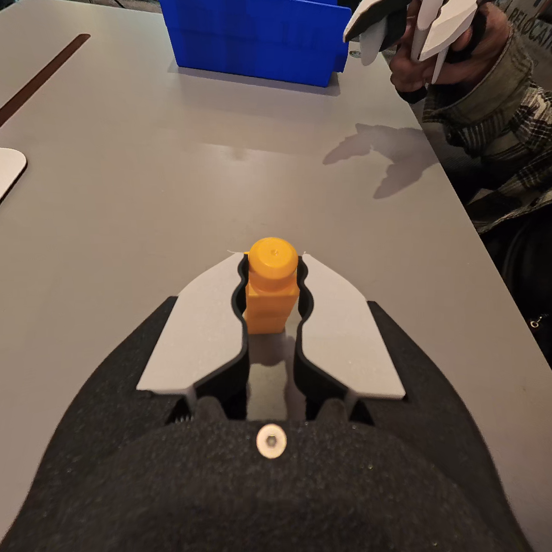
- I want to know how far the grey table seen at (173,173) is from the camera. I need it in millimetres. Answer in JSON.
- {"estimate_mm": 285}
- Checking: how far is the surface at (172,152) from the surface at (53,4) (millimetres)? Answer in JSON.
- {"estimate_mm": 540}
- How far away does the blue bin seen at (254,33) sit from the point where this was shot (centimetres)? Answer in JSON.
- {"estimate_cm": 36.8}
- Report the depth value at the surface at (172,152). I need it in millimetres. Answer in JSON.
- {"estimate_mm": 304}
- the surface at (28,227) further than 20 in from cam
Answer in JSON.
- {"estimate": false}
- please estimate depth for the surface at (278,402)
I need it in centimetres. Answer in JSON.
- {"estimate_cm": 17.9}
